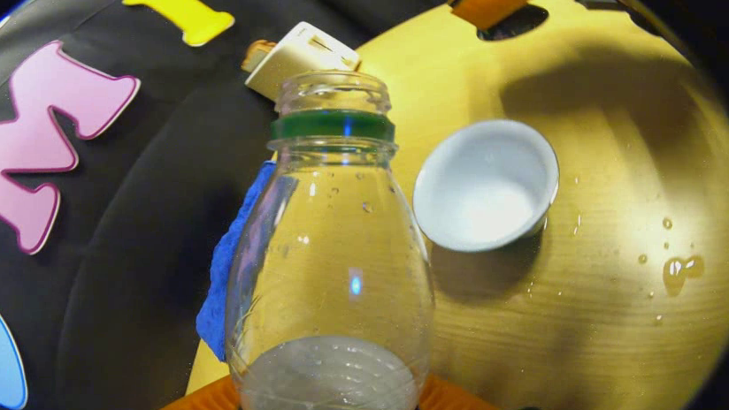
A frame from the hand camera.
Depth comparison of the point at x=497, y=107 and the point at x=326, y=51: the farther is the point at x=326, y=51.
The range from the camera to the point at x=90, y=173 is 276 millimeters.
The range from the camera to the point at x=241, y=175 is 497 millimeters.
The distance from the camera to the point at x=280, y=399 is 59 millimeters.
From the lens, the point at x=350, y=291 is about 65 millimeters away.
